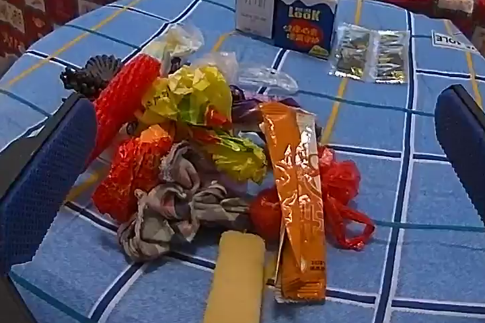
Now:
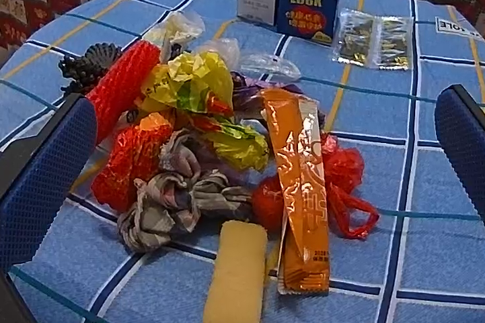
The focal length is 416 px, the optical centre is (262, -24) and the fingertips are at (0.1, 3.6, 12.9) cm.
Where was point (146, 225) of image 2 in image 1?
[147, 235]
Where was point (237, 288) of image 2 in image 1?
[235, 297]
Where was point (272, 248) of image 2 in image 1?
[269, 258]
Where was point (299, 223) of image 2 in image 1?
[297, 233]
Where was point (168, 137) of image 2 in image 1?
[168, 149]
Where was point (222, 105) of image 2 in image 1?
[221, 118]
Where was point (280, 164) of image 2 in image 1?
[278, 176]
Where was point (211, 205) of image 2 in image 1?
[210, 215]
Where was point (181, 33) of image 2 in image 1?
[181, 46]
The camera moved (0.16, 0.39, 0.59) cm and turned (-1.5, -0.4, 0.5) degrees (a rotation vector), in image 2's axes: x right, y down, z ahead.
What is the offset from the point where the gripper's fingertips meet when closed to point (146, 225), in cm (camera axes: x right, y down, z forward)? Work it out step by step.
Match in image 1: (147, 235)
Lens distortion: too large to triangulate
Depth by eye ≈ 22.5 cm
Right of the camera ≈ -7.4 cm
Down from the camera ≈ 16.1 cm
Offset = (right, down, depth) - fingertips = (-7.4, 16.1, 22.5) - (0.1, 3.6, 12.9) = (-7.5, 12.5, 9.6) cm
If I closed now, would that point be between the fingertips? no
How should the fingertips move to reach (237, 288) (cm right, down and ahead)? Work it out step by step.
Match in image 1: (235, 297)
Lens distortion: too large to triangulate
Depth by eye ≈ 17.5 cm
Right of the camera ≈ -1.3 cm
Down from the camera ≈ 16.7 cm
Offset = (right, down, depth) - fingertips = (-1.3, 16.7, 17.5) - (0.1, 3.6, 12.9) = (-1.4, 13.1, 4.6) cm
If I closed now, would that point be between the fingertips? no
